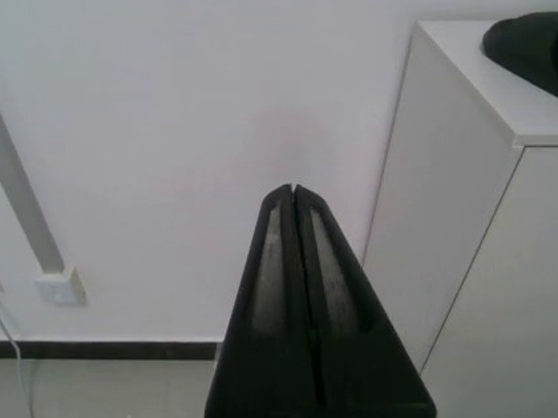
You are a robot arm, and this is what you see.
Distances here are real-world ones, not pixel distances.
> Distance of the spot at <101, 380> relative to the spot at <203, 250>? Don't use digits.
Four hundred twenty-four millimetres.
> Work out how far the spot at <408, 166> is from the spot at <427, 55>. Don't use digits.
One hundred thirty-seven millimetres.
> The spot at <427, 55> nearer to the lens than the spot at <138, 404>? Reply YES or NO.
YES.
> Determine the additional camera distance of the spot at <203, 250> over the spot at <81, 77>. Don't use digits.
One hundred ninety-nine millimetres.
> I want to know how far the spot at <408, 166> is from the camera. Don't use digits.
Five hundred sixty-seven millimetres.
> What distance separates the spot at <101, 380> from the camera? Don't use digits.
Nine hundred twenty millimetres.
